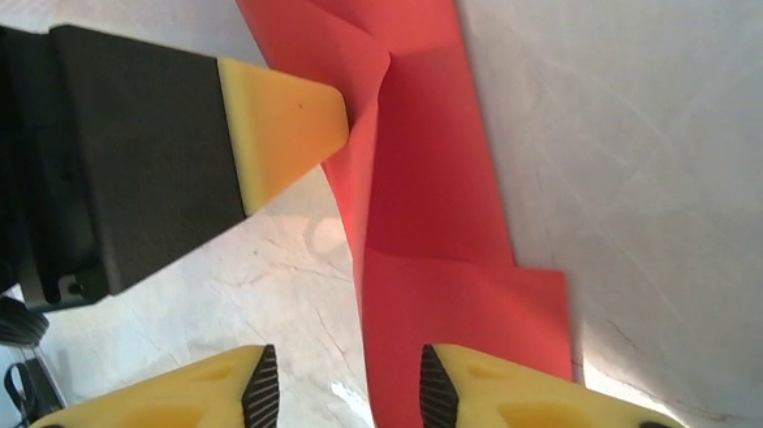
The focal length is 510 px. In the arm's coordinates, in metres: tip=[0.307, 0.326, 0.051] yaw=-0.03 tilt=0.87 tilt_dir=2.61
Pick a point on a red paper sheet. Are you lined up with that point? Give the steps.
Red paper sheet: at (353, 13)
Where the gripper would land if it went straight down: (467, 316)
Offset right in the picture ≈ -0.033 m
Offset up in the picture ≈ 0.075 m
Picture right, in the arm's axes = (cos(yaw), sin(yaw)) = (cos(-0.03), sin(-0.03)) = (1.000, -0.030)
Picture up, in the arm's axes = (-sin(yaw), cos(yaw)) = (0.030, 1.000)
Move = offset right × picture right + offset up × picture up = -0.033 × (1.000, -0.030) + 0.075 × (0.030, 1.000) = (-0.031, 0.076) m
New position = tip + move = (0.307, 0.326) + (-0.031, 0.076) = (0.276, 0.402) m
Length of the move = √((-0.031)² + 0.076²) = 0.082 m
Lined up (within 0.02 m)? 0.082 ≥ 0.02, so no
